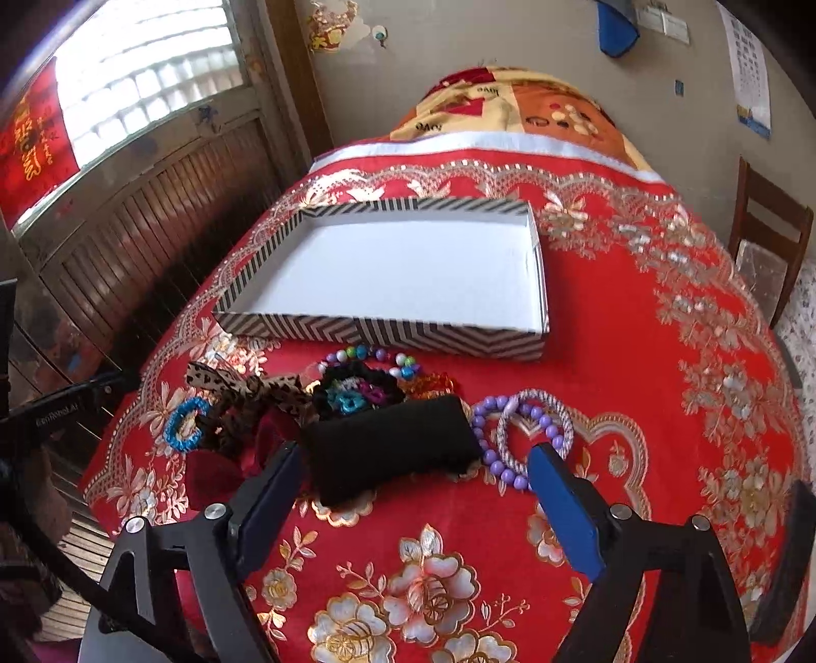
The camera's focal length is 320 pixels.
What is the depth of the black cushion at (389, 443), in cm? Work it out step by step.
Actual size ≈ 4.5 cm
Endpoints: (379, 408), (399, 478)
Size in pixels = √((399 - 379)² + (478 - 408)²) = 73 px
Distance from the camera = focal length · actual size / size in pixels = 320 · 4.5 / 73 = 19.7 cm
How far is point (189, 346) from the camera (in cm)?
32.6
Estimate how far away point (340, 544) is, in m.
0.177
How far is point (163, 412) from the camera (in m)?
0.268
